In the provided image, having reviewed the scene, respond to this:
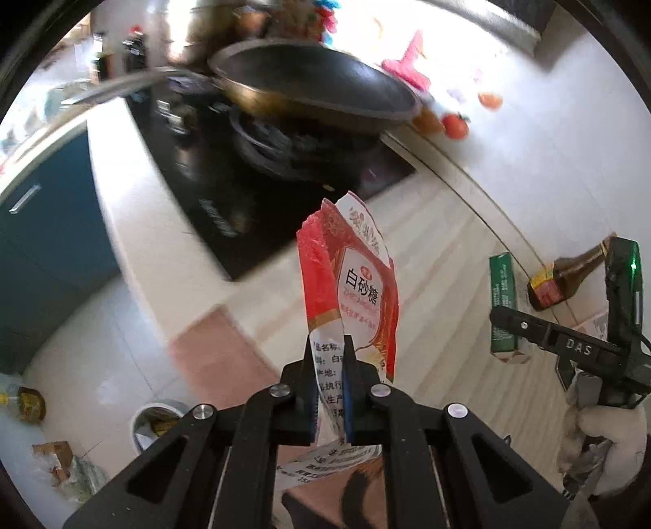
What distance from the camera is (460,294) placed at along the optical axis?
37.4 cm

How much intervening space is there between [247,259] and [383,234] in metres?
0.207

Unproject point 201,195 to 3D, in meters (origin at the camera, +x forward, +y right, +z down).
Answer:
(0.324, -0.189, -0.122)

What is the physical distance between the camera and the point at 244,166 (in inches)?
14.56

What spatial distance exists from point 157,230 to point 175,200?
0.186 feet

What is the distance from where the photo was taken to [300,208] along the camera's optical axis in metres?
0.359

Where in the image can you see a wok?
(309, 90)

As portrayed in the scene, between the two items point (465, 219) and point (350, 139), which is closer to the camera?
point (350, 139)

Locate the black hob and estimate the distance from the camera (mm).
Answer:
[228, 195], 335 mm

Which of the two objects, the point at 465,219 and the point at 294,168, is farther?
the point at 465,219

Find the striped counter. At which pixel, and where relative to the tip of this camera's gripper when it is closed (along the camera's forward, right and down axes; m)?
[448, 252], offset (0.279, 0.218, -0.077)

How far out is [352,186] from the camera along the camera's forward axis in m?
0.413

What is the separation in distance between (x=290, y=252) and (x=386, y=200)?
0.700ft

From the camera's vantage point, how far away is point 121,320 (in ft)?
2.671

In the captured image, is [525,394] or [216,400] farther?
[525,394]

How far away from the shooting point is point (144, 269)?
0.254 m

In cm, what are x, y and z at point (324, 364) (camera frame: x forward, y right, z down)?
(9.7, -0.1, 3.6)

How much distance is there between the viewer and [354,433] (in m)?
0.062

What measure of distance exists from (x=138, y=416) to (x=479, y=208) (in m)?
1.128

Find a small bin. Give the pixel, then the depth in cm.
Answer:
(156, 414), 60.7 cm

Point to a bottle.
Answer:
(25,403)

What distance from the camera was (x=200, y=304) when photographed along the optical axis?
26.0 cm
